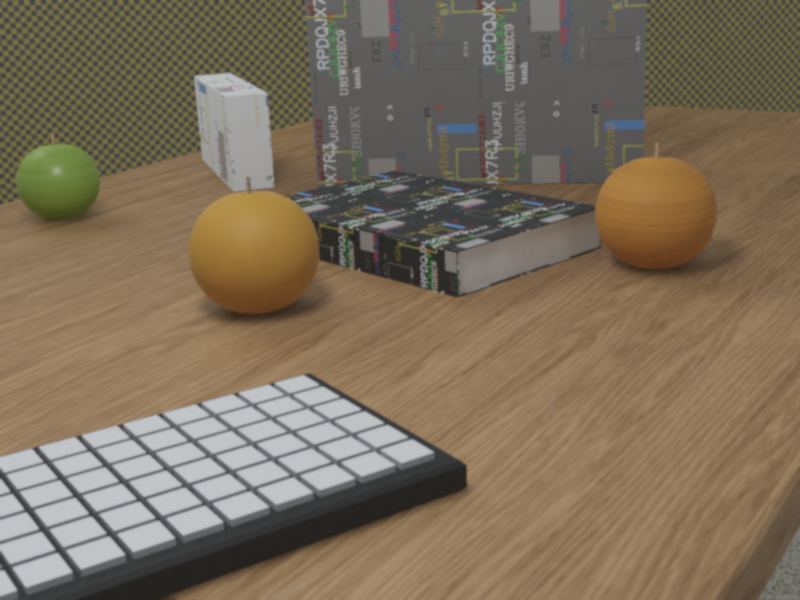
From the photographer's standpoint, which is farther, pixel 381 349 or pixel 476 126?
pixel 476 126

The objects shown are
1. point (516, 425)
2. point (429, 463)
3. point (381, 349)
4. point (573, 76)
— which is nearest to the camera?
point (429, 463)

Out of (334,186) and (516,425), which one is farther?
(334,186)

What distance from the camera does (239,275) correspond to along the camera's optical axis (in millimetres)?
677

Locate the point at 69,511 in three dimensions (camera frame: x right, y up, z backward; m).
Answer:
(-0.126, -0.081, -0.443)

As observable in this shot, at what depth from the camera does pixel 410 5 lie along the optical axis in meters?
0.995

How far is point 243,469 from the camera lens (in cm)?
47.4

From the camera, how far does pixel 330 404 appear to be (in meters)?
0.531

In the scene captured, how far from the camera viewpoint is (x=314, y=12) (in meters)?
1.007

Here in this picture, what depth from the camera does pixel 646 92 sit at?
176.98 inches

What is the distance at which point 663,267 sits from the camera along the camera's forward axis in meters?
0.755

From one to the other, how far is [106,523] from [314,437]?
0.327 feet

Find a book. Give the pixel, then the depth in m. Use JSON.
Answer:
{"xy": [444, 230], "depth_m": 0.769}

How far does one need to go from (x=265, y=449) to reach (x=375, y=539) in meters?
0.069

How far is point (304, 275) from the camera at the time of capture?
696 millimetres

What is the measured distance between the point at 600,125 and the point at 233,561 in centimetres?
67.4

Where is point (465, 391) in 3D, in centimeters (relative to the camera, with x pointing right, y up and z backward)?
(3.3, -4.6, -58.3)

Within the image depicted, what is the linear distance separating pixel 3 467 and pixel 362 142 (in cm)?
60.7
